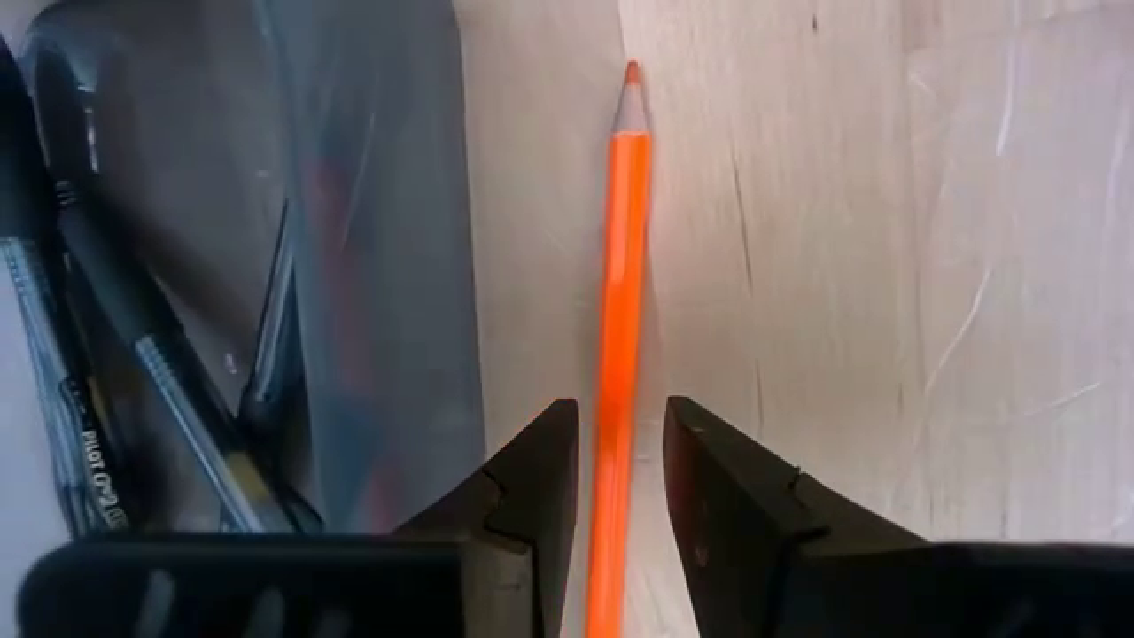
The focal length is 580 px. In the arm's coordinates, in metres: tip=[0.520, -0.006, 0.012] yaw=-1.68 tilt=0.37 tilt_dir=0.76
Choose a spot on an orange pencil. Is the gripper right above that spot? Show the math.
Orange pencil: pixel (628, 186)
Where the gripper would land: (627, 419)
Gap right in the picture ≈ 0.000 m
Gap up in the picture ≈ 0.044 m
Picture right, in the arm's axes = (cos(yaw), sin(yaw)) = (cos(-1.68), sin(-1.68)) = (-0.109, -0.994)
Picture up, in the arm's axes = (-sin(yaw), cos(yaw)) = (0.994, -0.109)
Move = gap right · picture right + gap up · picture up = 0.000 · (-0.109, -0.994) + 0.044 · (0.994, -0.109) = (0.044, -0.005) m
Goal = tip + move = (0.520, -0.006) + (0.044, -0.005) = (0.564, -0.011) m
Length of the move = √(0.044² + (-0.005)²) = 0.044 m
Lined up (within 0.02 m)? 0.044 ≥ 0.02, so no
